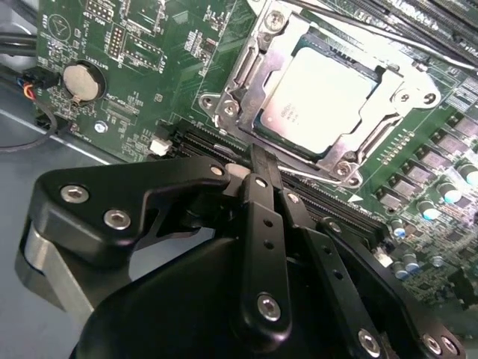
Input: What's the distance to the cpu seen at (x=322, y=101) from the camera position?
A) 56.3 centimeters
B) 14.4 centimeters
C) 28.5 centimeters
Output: B
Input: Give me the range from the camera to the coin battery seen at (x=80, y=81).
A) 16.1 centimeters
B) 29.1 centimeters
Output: A
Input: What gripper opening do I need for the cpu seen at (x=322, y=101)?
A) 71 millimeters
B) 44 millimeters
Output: B
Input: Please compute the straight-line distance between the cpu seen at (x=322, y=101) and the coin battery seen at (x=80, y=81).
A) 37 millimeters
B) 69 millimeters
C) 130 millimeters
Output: C
